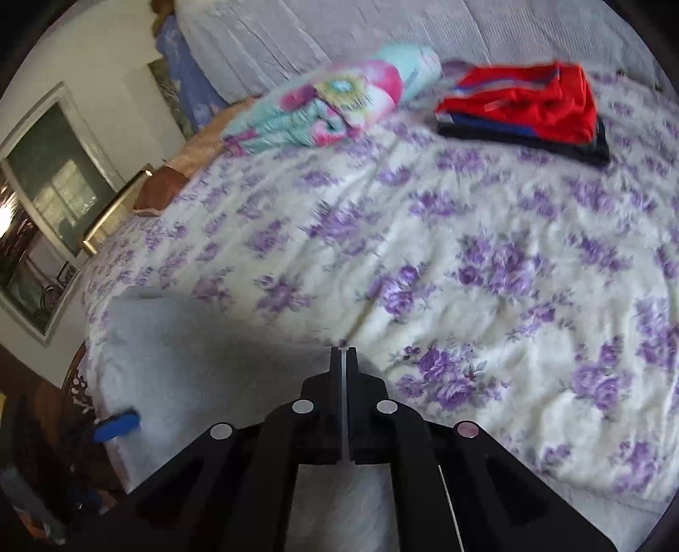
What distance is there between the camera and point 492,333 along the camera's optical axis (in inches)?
5.65

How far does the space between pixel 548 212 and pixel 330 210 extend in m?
0.227

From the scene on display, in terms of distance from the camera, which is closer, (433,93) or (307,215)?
(307,215)

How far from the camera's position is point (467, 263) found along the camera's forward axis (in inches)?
7.17

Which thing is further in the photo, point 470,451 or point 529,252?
point 529,252

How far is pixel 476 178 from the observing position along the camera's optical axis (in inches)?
9.30

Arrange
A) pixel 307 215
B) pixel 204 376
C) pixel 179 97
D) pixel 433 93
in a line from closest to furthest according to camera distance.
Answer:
pixel 204 376
pixel 307 215
pixel 433 93
pixel 179 97

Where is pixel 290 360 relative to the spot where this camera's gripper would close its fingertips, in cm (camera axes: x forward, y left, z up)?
(2.1, 3.1, -0.6)

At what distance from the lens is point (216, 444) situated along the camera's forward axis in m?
0.057

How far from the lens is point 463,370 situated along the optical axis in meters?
0.139

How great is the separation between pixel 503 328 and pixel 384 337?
81mm

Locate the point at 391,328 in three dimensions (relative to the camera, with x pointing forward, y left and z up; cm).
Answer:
(17.4, -3.5, -2.7)

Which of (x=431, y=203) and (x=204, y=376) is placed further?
(x=431, y=203)

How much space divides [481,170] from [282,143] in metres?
0.377

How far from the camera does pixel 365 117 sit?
341 millimetres

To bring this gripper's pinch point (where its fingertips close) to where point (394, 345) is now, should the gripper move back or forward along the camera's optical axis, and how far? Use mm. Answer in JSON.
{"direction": "forward", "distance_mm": 37}

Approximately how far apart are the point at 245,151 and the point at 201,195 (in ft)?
0.536

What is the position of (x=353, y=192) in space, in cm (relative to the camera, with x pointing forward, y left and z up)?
(28.4, -1.5, 11.0)

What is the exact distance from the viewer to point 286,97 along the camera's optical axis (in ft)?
1.220

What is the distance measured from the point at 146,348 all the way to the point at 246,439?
14.6 centimetres

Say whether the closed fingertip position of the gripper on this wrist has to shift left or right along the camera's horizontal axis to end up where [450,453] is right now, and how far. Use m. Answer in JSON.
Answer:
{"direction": "right", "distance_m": 0.032}

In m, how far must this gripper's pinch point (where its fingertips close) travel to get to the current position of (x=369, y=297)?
0.077

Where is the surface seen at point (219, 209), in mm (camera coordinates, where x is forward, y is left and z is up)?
(388, 201, 132)

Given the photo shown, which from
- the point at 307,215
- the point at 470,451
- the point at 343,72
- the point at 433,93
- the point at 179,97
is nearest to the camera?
the point at 470,451

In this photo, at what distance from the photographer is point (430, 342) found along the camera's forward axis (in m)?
0.158

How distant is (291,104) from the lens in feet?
1.215

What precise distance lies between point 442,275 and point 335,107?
12.35 inches
